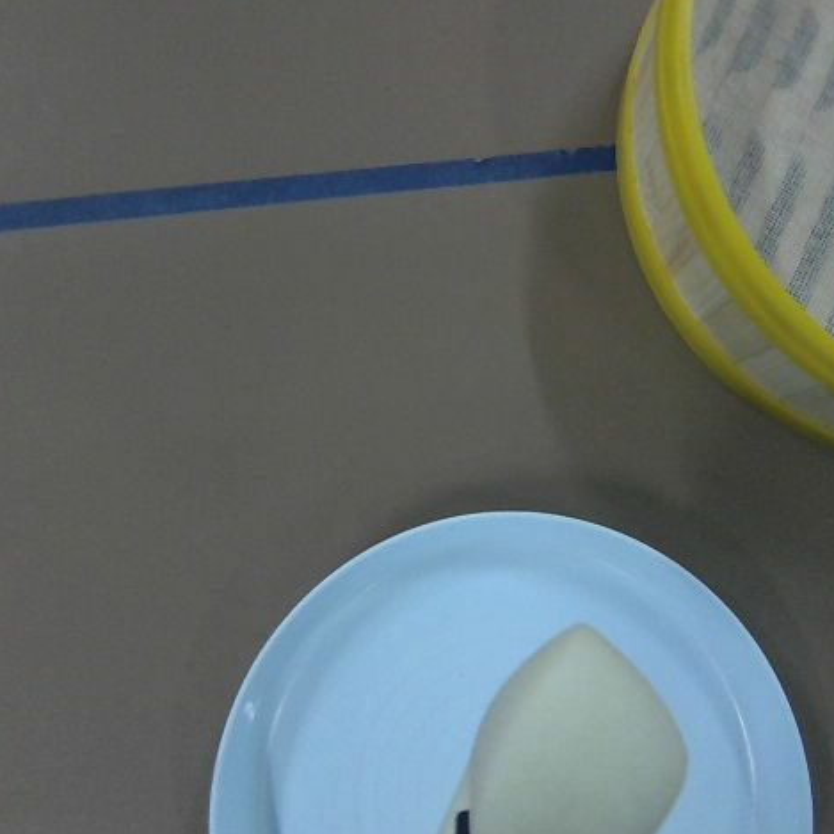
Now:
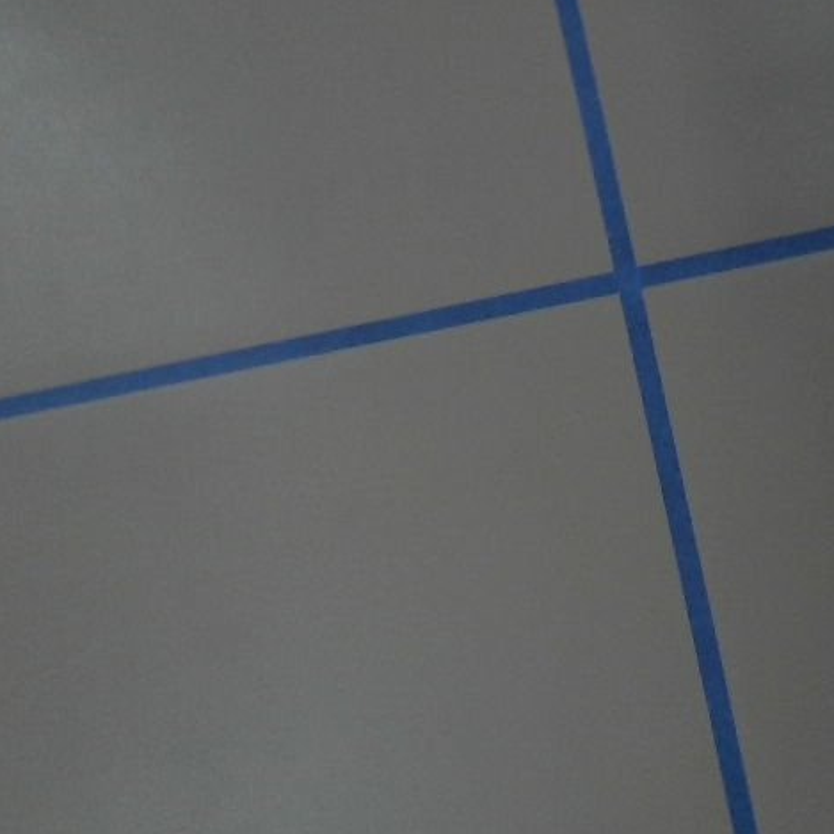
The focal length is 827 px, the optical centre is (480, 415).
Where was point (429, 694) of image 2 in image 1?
out of view
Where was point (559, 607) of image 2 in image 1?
out of view
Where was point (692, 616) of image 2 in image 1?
out of view
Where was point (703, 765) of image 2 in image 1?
out of view
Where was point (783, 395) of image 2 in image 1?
out of view
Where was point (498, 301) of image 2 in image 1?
out of view
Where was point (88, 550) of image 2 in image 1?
out of view
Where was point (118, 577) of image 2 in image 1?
out of view
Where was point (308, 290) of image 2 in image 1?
out of view
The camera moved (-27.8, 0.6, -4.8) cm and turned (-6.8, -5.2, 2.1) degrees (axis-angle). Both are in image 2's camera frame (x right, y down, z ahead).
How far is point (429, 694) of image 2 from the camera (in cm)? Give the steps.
Same point in image 1: out of view, so can't triangulate
Depth by eye ≈ 34.4 cm
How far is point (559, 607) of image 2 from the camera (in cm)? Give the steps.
Same point in image 1: out of view, so can't triangulate
Depth by eye ≈ 34.1 cm
